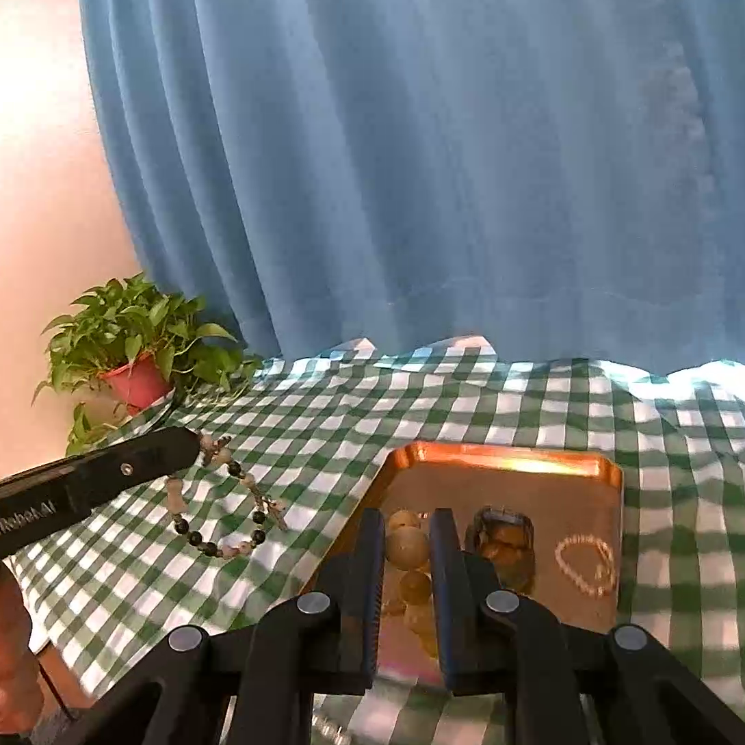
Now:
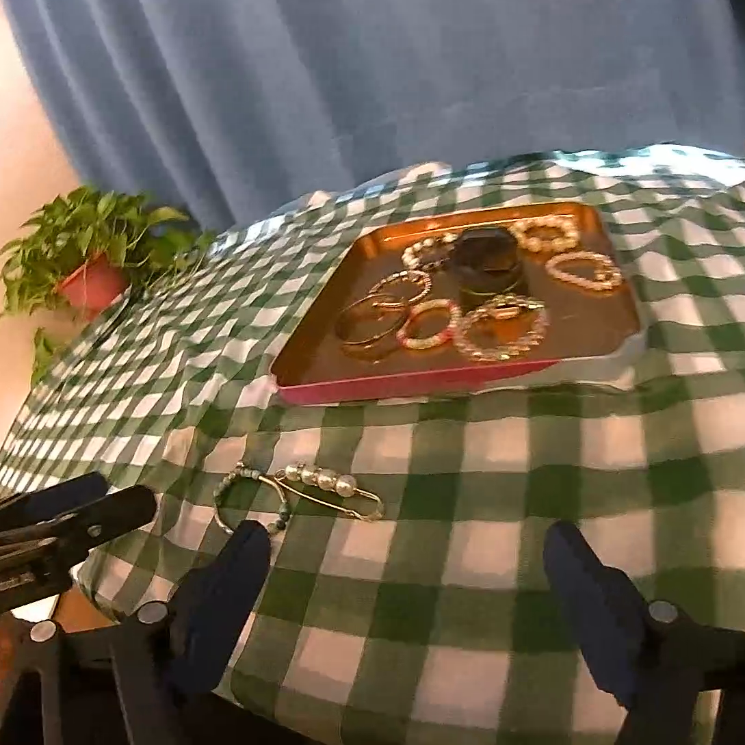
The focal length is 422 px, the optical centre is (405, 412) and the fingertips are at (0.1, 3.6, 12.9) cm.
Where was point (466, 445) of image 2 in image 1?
[436, 735]
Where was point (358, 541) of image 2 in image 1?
out of view
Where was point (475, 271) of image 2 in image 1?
[488, 538]
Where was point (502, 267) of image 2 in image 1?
[513, 541]
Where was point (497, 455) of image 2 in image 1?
out of view
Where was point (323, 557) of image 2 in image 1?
out of view
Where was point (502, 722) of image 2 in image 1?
out of view
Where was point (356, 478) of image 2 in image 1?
[351, 736]
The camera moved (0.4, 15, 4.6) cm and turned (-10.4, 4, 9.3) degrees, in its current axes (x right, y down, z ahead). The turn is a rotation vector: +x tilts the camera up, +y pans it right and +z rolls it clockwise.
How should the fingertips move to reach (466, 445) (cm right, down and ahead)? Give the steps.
Same point in image 1: (436, 735)
Lens distortion: too large to triangulate
Estimated depth ≈ 21.1 cm
Right of the camera = (x − centre x) × depth ÷ focal length = (466 − 405) × 21.1 ÷ 422 = 3.1 cm
Down from the camera = (y − centre y) × depth ÷ focal length = (445 − 412) × 21.1 ÷ 422 = 1.7 cm
Offset = (right, down, depth) − fingertips = (3.1, 1.7, 21.1) − (0.1, 3.6, 12.9) = (3.0, -1.9, 8.2) cm
Between the fingers? no
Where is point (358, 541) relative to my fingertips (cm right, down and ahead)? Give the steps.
Same point in image 1: out of view, so can't triangulate
Estimated depth ≈ 19.2 cm
Right of the camera ≈ -2.2 cm
Down from the camera ≈ 6.1 cm
Offset = (right, down, depth) − fingertips = (-2.2, 6.1, 19.2) − (0.1, 3.6, 12.9) = (-2.3, 2.5, 6.3) cm
Between the fingers? no
